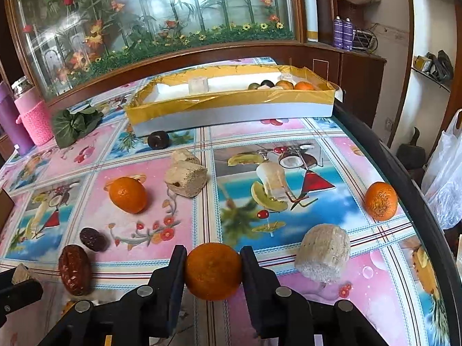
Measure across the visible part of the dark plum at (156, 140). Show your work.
True size ≈ 2.8 cm
Opposite edges: (147, 141), (170, 139)
Size in pixels = √((170 - 147)² + (141 - 139)²) = 23 px
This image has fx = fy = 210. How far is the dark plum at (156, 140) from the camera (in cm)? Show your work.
Distance = focal length · true size / size in pixels = 210 · 2.8 / 23 = 25.6 cm
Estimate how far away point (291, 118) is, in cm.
25.9
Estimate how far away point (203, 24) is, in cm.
92.9
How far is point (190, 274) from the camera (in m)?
0.10
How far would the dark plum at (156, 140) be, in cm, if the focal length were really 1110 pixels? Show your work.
Distance = focal length · true size / size in pixels = 1110 · 2.8 / 23 = 135.1 cm
